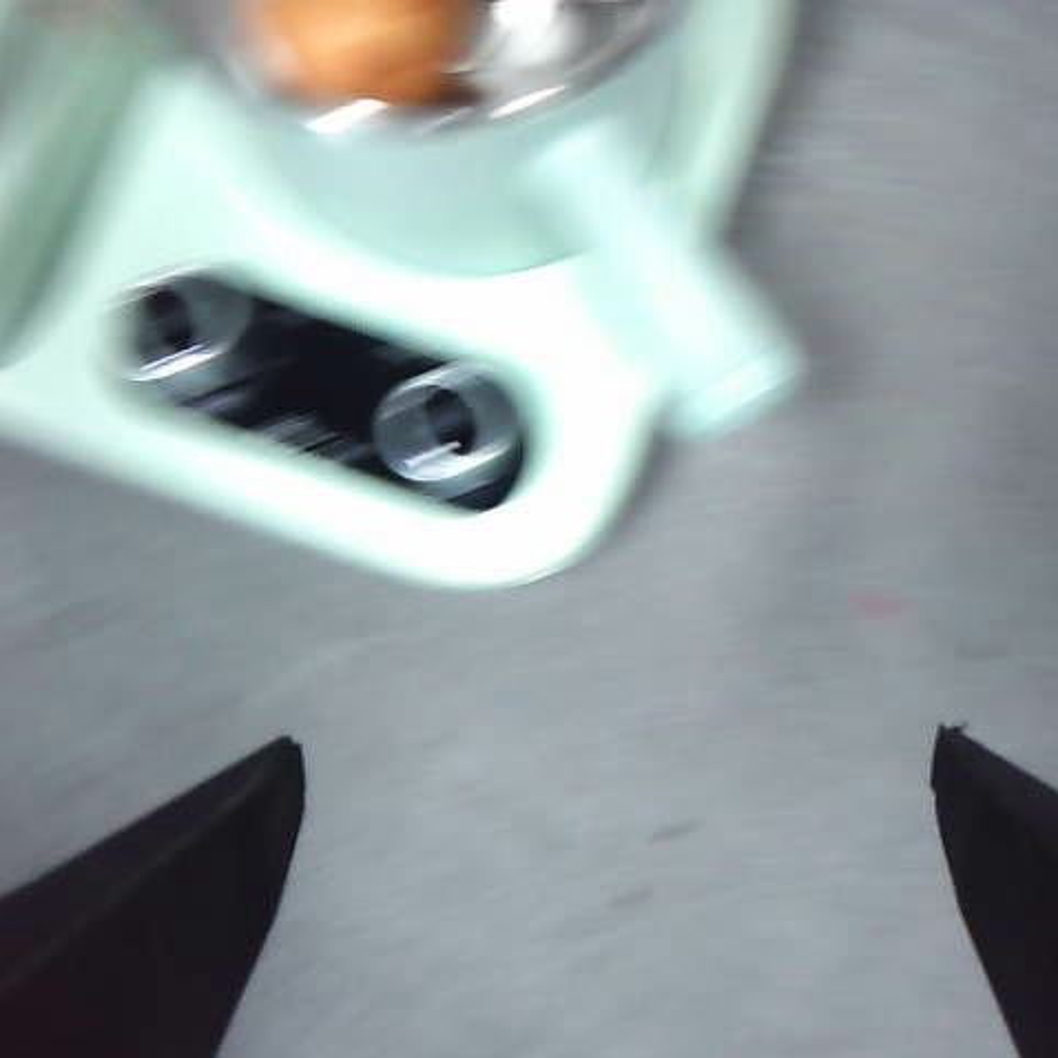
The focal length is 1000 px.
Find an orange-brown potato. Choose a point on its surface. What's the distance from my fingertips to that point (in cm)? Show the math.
Where the fingertips would meet: at (625, 767), depth ≈ 12.3 cm
Orange-brown potato: at (326, 49), depth ≈ 24.1 cm
Ahead = object depth − fingertip depth = 24.1 − 12.3 = 11.8 cm
Right of the fingertips ≈ -7.1 cm
Down from the fingertips ≈ -14.5 cm
Straight-line distance = √(ahead² + right² + down²) = √(11.8² + (-7.1)² + (-14.5)²) = 20.0 cm
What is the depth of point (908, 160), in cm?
39.4
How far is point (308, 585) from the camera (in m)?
0.35
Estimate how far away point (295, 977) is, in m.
0.33
